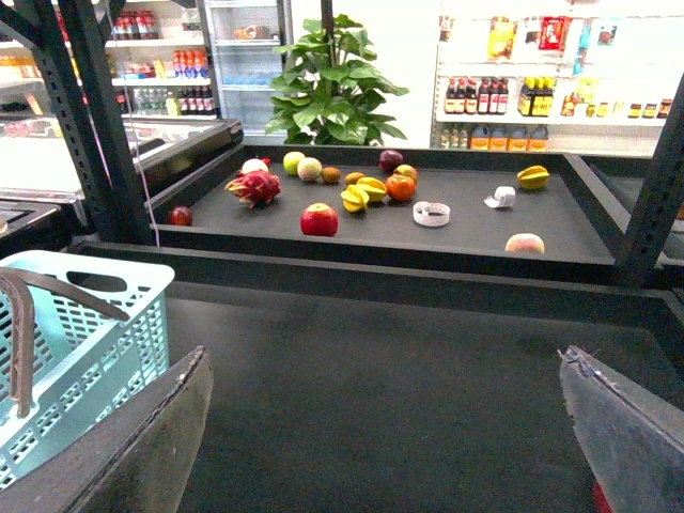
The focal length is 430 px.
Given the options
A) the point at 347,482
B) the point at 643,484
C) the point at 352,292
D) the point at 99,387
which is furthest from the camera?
the point at 352,292

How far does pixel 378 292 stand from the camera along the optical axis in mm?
841

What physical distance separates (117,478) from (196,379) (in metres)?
0.025

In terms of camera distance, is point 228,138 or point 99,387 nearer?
point 99,387

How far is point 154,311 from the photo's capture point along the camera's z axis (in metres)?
0.549

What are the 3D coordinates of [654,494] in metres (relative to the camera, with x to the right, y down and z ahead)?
(0.053, 0.040, 0.072)

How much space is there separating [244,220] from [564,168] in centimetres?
105.1

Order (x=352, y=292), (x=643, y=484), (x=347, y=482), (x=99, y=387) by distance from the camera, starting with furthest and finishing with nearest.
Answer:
(x=352, y=292), (x=347, y=482), (x=99, y=387), (x=643, y=484)

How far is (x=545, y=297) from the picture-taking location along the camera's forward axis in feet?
2.517

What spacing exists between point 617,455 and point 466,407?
58.0 cm

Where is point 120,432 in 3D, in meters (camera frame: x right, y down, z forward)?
(-0.037, 0.029, 0.071)

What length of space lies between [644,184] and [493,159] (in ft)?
2.721

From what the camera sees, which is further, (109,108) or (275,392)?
(109,108)

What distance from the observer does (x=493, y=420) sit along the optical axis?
0.597 metres

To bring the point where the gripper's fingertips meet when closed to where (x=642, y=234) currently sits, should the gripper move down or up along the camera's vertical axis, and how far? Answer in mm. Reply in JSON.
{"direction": "up", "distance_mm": 69}

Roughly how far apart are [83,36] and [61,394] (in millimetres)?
673

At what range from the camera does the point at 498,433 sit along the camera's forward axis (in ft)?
1.900

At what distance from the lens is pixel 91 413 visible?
0.459 meters

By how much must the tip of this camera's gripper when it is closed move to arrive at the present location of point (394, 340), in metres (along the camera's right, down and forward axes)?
(0.083, 0.115, 0.644)

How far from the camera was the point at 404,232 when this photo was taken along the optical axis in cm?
111.8

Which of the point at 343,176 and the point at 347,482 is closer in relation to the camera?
the point at 347,482

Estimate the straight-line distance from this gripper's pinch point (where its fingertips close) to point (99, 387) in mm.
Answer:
477

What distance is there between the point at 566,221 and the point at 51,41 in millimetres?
1210

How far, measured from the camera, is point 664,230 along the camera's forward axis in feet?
2.336

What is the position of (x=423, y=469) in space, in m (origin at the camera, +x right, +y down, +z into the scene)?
(0.104, 0.266, 0.541)

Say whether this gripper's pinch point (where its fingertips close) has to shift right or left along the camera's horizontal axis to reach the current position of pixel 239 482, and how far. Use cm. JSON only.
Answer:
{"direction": "left", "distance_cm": 13.8}

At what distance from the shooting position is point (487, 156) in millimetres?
1496
